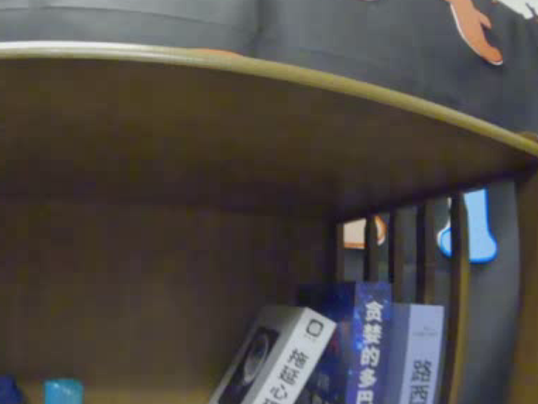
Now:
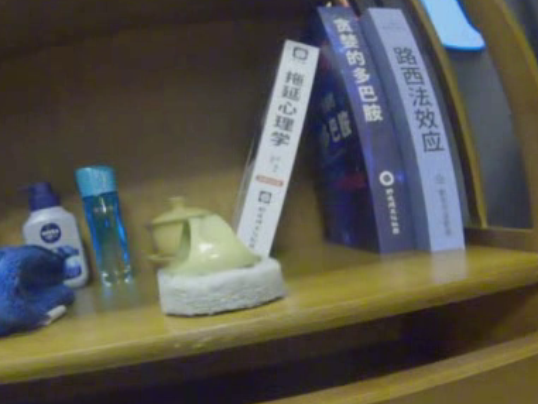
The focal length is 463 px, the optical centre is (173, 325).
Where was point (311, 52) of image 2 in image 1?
[326, 328]
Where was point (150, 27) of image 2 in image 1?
[166, 204]
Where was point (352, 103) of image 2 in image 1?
[346, 402]
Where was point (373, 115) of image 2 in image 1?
out of view
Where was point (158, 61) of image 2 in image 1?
[162, 249]
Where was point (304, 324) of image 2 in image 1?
out of view
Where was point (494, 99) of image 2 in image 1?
[481, 316]
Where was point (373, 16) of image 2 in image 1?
[411, 312]
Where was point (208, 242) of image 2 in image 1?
out of view
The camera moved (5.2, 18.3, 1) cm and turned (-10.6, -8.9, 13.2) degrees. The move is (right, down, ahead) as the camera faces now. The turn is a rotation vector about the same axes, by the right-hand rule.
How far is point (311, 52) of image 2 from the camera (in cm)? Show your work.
In image 1: (326, 328)
Lens distortion: too large to triangulate
Depth by eye ≈ 34.3 cm
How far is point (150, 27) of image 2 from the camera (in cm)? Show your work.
In image 1: (166, 204)
Lens distortion: too large to triangulate
Depth by eye ≈ 48.3 cm
